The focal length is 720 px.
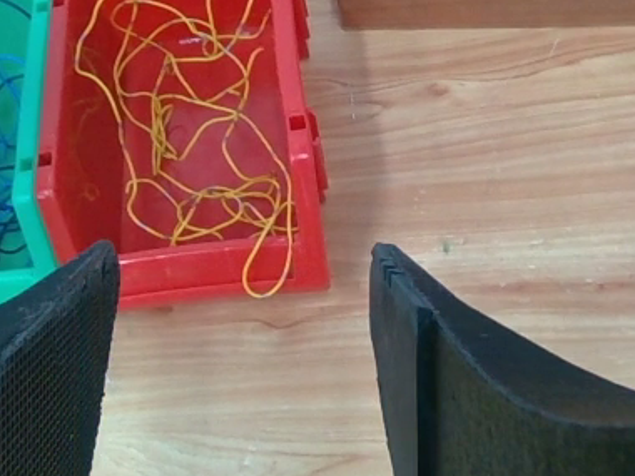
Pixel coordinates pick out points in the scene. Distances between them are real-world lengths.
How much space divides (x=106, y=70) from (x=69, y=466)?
290mm

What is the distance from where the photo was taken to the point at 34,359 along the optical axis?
0.095m

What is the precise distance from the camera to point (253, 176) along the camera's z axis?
375 millimetres

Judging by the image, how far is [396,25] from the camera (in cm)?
39.7

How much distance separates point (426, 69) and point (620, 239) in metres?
0.131

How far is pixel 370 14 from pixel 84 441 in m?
0.316

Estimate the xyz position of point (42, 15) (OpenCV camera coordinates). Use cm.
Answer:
(-13.6, -11.0, 33.9)

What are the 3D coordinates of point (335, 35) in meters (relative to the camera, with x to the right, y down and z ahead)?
(0.010, -0.116, 0.404)

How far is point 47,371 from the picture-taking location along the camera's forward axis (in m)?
0.101

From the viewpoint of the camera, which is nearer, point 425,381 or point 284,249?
point 425,381

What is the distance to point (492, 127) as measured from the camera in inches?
14.68

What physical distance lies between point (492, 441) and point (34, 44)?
12.81 inches

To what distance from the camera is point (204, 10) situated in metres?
0.375

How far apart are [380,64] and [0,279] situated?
22.6cm

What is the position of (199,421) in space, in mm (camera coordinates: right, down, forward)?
(-55, 85, 341)

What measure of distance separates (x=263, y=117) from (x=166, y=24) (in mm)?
74

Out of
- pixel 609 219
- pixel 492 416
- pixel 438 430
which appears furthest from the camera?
pixel 609 219

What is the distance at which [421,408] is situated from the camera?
0.102 meters

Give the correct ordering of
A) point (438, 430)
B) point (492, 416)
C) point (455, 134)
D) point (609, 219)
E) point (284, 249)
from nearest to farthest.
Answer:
1. point (492, 416)
2. point (438, 430)
3. point (284, 249)
4. point (609, 219)
5. point (455, 134)

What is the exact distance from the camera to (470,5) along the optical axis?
0.376m

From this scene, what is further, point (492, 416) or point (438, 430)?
point (438, 430)

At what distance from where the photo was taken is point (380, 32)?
15.81 inches

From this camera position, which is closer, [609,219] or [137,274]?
[137,274]
